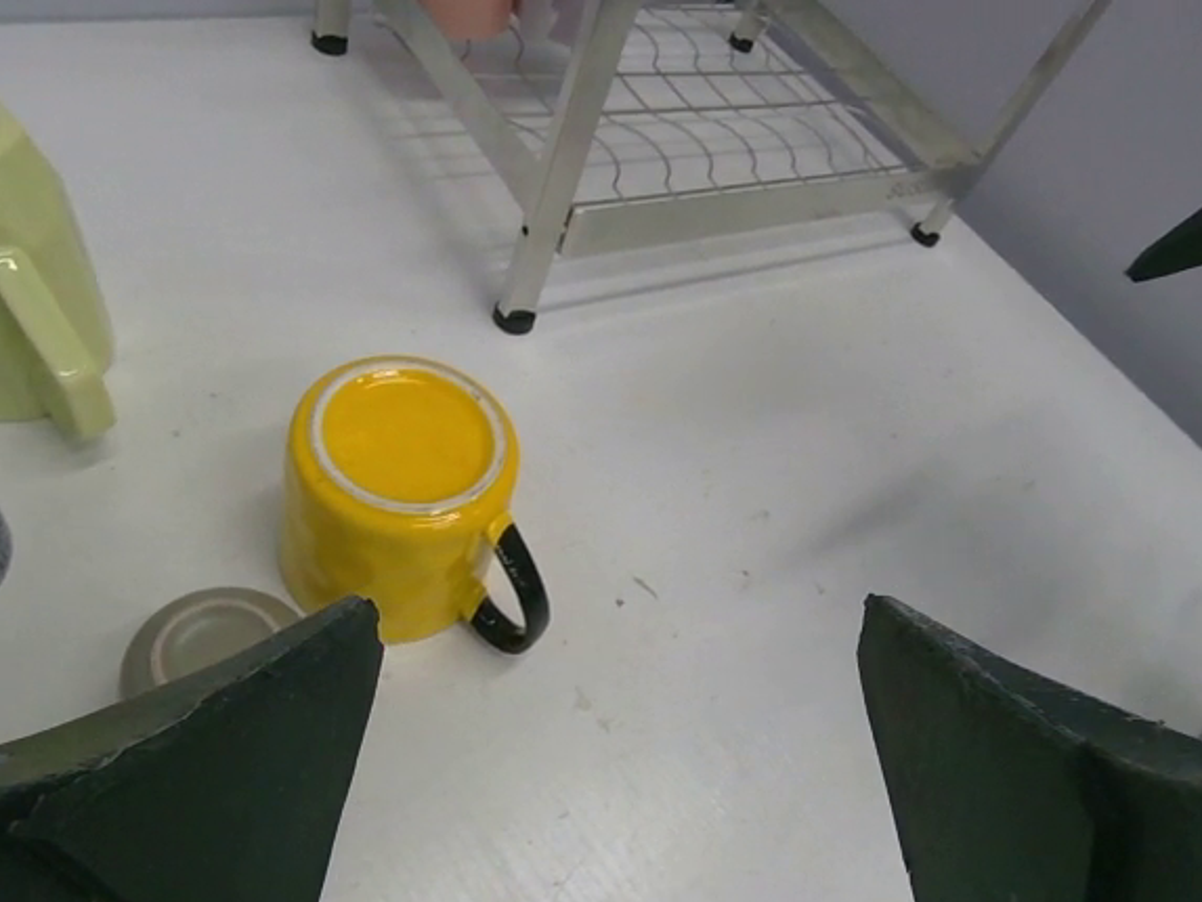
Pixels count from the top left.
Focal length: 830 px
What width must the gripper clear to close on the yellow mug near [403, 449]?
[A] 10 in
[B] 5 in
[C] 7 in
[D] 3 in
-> D
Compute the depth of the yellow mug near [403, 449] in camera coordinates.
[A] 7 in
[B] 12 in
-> B
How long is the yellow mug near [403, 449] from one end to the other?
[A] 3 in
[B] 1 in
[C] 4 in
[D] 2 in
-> C
